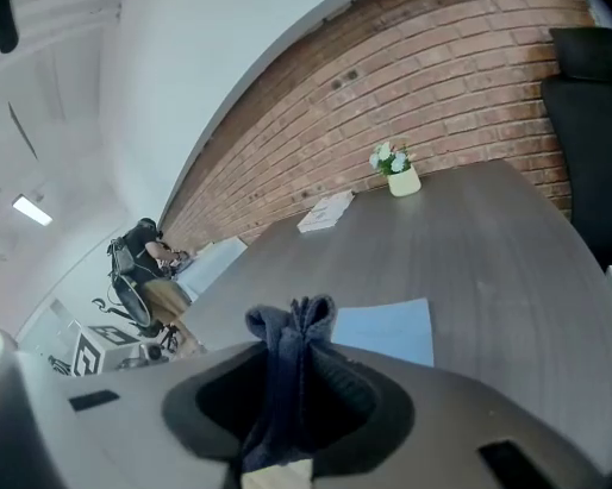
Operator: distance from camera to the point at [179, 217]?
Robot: approx. 1933 mm
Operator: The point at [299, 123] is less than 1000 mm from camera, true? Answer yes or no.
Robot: yes
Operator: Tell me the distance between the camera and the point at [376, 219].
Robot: approx. 531 mm
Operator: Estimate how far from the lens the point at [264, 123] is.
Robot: approx. 763 mm
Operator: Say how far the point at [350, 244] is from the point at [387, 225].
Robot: approx. 115 mm
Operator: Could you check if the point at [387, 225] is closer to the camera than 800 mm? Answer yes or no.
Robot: yes
